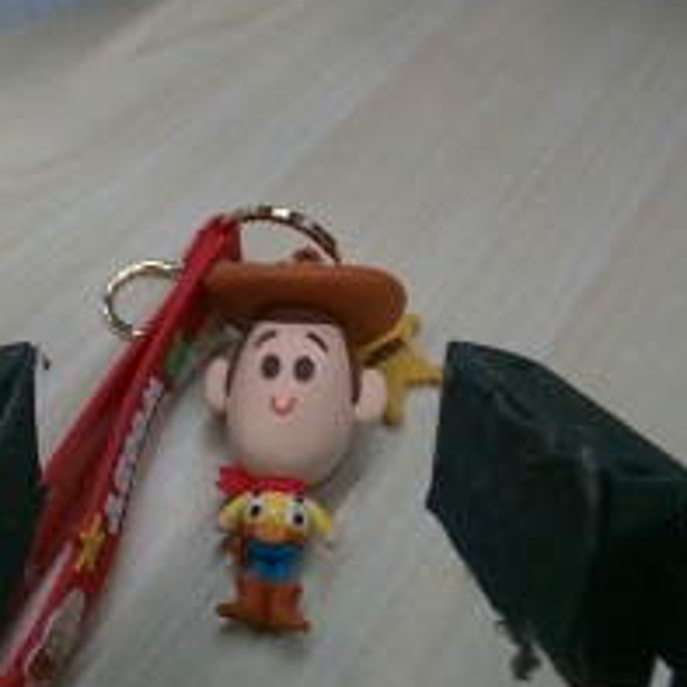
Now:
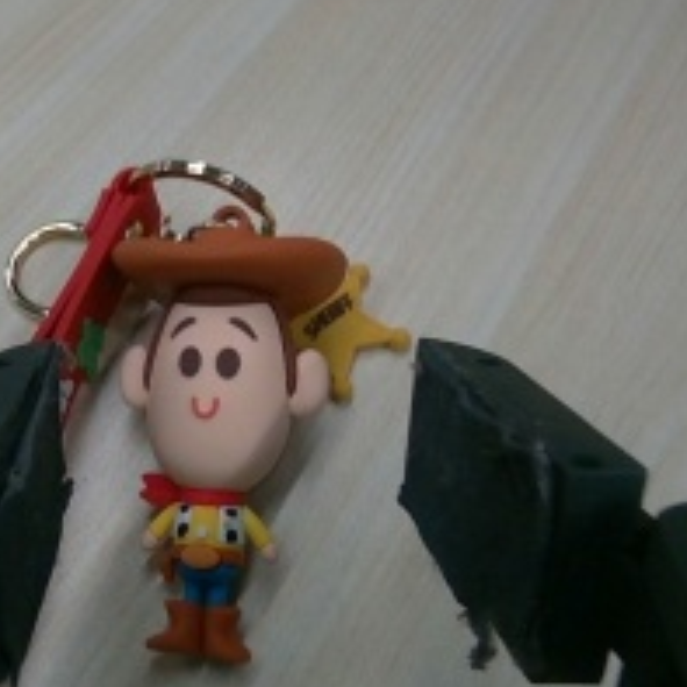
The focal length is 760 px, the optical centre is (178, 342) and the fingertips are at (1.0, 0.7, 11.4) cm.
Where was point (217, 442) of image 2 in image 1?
[291, 435]
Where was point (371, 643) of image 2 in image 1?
[417, 633]
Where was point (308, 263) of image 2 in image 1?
[374, 290]
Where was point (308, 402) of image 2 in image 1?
[369, 412]
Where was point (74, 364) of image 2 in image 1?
[164, 370]
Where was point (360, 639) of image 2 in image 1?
[407, 629]
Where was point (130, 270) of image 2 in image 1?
[220, 291]
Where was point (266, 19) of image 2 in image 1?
[334, 116]
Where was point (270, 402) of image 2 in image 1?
[338, 405]
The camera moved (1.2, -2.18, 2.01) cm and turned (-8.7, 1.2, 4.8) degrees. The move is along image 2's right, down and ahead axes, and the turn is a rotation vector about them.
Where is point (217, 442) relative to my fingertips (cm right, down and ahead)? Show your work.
Same point in image 1: (291, 435)
Lens distortion: small
Without the rotation = (291, 435) rotated by (8.7, -1.2, -4.8) degrees = (277, 310)
Shift in y = 310 − 442 = -132 px
Pixels from centre = 310 − 342 = -32 px
Depth = (focal length × move down − pixels from centre × move ahead) ÷ shift = (760 × (-2.18) − (-32) × 2.01) ÷ (-132) = (-1656.8 − (-64.32)) ÷ (-132) = -1592.48 ÷ (-132) = 12.1 cm
Right of the camera = (x − centre x) × depth ÷ focal length = (217 − 178) × 12.1 ÷ 760 = 0.6 cm
Down from the camera = (y − centre y) × depth ÷ focal length = (442 − 342) × 12.1 ÷ 760 = 1.6 cm
Offset = (right, down, depth) − fingertips = (0.6, 1.6, 12.1) − (1.0, 0.7, 11.4) = (-0.4, 0.9, 0.7) cm
Would the fingertips close on that exact spot? maybe
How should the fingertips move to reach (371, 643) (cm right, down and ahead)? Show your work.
Same point in image 1: (417, 633)
Lens distortion: small
Without the rotation = (417, 633) rotated by (8.7, -1.2, -4.8) degrees = (408, 487)
Shift in y = 487 − 643 = -156 px
Pixels from centre = 487 − 342 = 145 px
Depth = (focal length × move down − pixels from centre × move ahead) ÷ shift = (760 × (-2.18) − 145 × 2.01) ÷ (-156) = (-1656.8 − 291.45) ÷ (-156) = -1948.25 ÷ (-156) = 12.5 cm
Right of the camera = (x − centre x) × depth ÷ focal length = (371 − 178) × 12.5 ÷ 760 = 3.2 cm
Down from the camera = (y − centre y) × depth ÷ focal length = (643 − 342) × 12.5 ÷ 760 = 5.0 cm
Offset = (right, down, depth) − fingertips = (3.2, 5.0, 12.5) − (1.0, 0.7, 11.4) = (2.2, 4.3, 1.1) cm
Would the fingertips close on that exact spot? no
